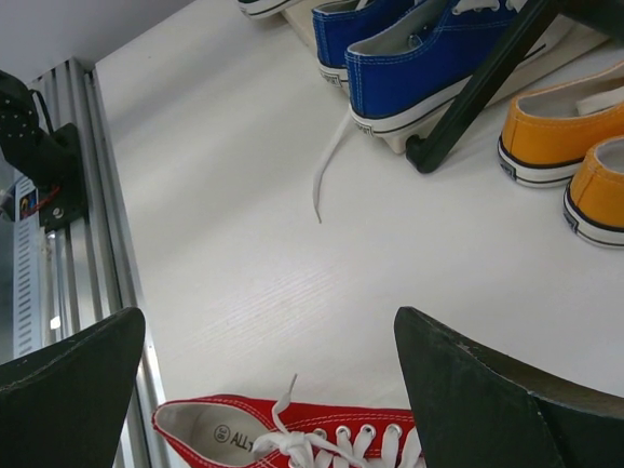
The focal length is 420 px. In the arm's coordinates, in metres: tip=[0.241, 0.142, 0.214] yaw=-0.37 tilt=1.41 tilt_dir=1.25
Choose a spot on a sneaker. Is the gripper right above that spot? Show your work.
Sneaker: pixel (594, 197)
Where the gripper would land: (345, 407)
Error right in the picture: about 0.183 m
Error up in the picture: about 0.123 m
Picture right, in the arm's axes = (cos(yaw), sin(yaw)) = (cos(-0.37), sin(-0.37)) = (0.932, -0.362)
Picture up, in the arm's axes = (-sin(yaw), cos(yaw)) = (0.362, 0.932)
Move = error right * picture right + error up * picture up = 0.183 * (0.932, -0.362) + 0.123 * (0.362, 0.932) = (0.215, 0.048) m
Goal = tip + move = (0.241, 0.142) + (0.215, 0.048) = (0.456, 0.190) m
Distance to move = sqrt(0.215^2 + 0.048^2) = 0.220 m
Lined up (within 0.02 m)? 0.220 >= 0.02, so no
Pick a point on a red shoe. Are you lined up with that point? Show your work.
Red shoe: pixel (233, 440)
Where the gripper would land: (345, 407)
Error right in the picture: about -0.093 m
Error up in the picture: about -0.012 m
Picture right, in the arm's axes = (cos(yaw), sin(yaw)) = (cos(-0.37), sin(-0.37)) = (0.932, -0.362)
Picture up, in the arm's axes = (-sin(yaw), cos(yaw)) = (0.362, 0.932)
Move = error right * picture right + error up * picture up = -0.093 * (0.932, -0.362) + (-0.012) * (0.362, 0.932) = (-0.091, 0.022) m
Goal = tip + move = (0.241, 0.142) + (-0.091, 0.022) = (0.150, 0.164) m
Distance to move = sqrt((-0.091)^2 + 0.022^2) = 0.094 m
Lined up (within 0.02 m)? 0.094 >= 0.02, so no
